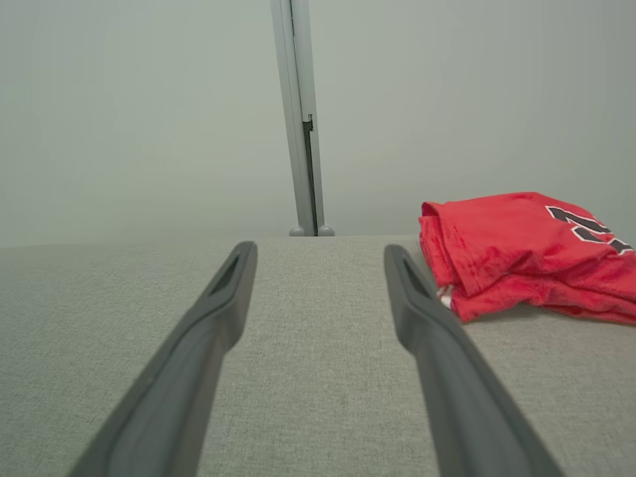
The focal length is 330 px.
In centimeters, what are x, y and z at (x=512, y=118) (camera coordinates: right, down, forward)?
(38.8, -24.1, 62.9)

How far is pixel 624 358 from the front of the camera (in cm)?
25.0

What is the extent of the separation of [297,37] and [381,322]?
22.79 inches

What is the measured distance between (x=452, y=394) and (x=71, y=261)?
588mm

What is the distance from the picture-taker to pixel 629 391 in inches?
8.85

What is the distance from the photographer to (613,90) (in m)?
0.58

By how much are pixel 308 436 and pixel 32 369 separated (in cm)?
25.7

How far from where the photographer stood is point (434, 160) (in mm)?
690

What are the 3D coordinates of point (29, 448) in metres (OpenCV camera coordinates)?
(-0.205, 0.150, 0.225)

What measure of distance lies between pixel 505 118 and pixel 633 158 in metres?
0.28

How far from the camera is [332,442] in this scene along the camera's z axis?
212 millimetres

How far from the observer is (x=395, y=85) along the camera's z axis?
2.080ft

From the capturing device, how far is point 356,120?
0.68 meters

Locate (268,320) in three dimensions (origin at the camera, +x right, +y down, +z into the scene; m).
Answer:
(-0.048, 0.079, 0.317)

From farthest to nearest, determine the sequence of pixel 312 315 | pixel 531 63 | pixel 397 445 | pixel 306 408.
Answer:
pixel 531 63, pixel 312 315, pixel 306 408, pixel 397 445

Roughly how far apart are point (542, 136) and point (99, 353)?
2.618 feet

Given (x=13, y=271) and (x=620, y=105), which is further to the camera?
(x=620, y=105)

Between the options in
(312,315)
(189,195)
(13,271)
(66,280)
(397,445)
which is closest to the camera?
(397,445)

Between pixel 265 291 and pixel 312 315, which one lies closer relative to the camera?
pixel 312 315

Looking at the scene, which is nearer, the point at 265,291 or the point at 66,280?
the point at 265,291

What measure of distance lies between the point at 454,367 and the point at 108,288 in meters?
0.44

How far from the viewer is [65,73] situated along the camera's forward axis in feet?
2.35

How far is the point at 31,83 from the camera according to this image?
735mm
